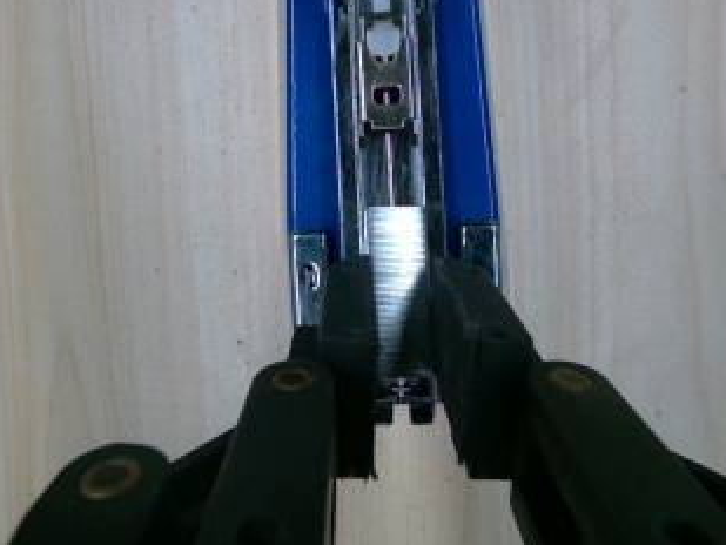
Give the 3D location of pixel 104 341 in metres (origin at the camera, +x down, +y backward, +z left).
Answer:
(0.021, -0.155, 0.079)

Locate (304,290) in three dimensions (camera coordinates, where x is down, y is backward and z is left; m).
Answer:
(0.004, -0.117, 0.013)

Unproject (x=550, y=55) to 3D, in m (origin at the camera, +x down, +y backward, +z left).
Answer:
(-0.060, -0.140, -0.052)

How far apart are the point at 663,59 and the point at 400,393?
0.117m

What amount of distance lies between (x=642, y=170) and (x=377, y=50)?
8.3 cm

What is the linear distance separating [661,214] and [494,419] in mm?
99

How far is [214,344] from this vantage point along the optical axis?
15.3cm

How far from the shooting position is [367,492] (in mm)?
155

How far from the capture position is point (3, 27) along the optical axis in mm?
147

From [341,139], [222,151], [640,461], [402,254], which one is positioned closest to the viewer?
[640,461]

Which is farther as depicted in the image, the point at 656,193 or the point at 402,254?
the point at 656,193

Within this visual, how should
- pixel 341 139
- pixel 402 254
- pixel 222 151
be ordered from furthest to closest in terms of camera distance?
pixel 222 151 > pixel 341 139 > pixel 402 254

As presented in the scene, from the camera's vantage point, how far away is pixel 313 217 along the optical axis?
0.440 ft

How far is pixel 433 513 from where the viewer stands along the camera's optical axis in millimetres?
154

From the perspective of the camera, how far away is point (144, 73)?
0.480 ft

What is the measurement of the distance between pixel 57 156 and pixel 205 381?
0.264 ft

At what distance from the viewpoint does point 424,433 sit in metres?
0.152

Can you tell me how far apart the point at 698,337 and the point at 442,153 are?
0.091m

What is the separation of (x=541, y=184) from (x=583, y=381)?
0.278ft

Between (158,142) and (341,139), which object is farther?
(158,142)

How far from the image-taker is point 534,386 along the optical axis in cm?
7.1

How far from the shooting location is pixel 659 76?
0.458 ft

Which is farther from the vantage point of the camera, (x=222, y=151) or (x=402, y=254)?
(x=222, y=151)
